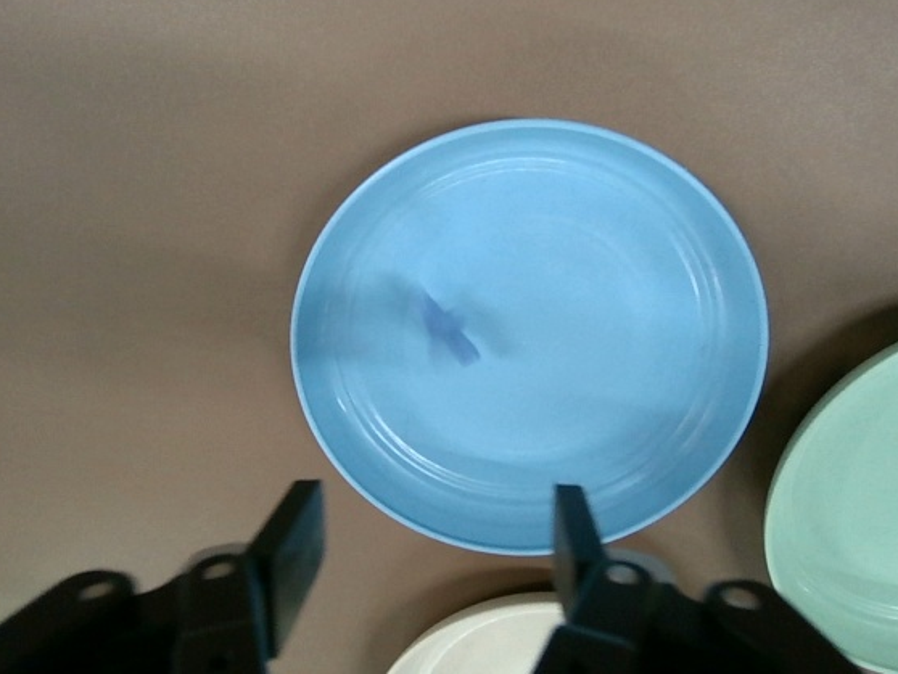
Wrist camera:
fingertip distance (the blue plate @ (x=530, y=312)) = 129 mm
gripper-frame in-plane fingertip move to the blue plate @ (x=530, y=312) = 34 mm to the right, 44 mm up
